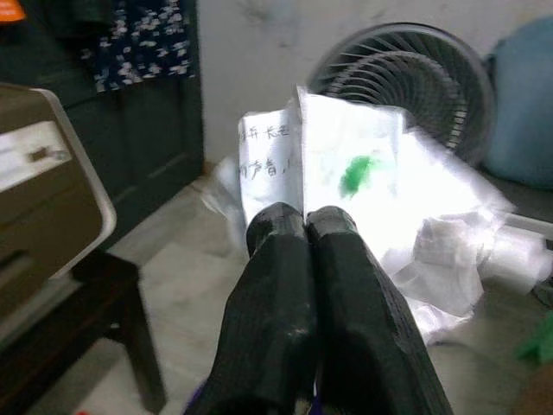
Question: Does the surface at <397, 130> appear closer to the camera than the surface at <15, 360> in this picture? Yes or no?
Answer: yes

Question: How far is the surface at <91, 179> away from the surface at <377, 158>? Measure in inches.
Answer: around 17.5 inches

Question: What distance is there between the surface at <15, 360> and the surface at <532, 57>? Measure in inches.
Answer: around 49.5 inches

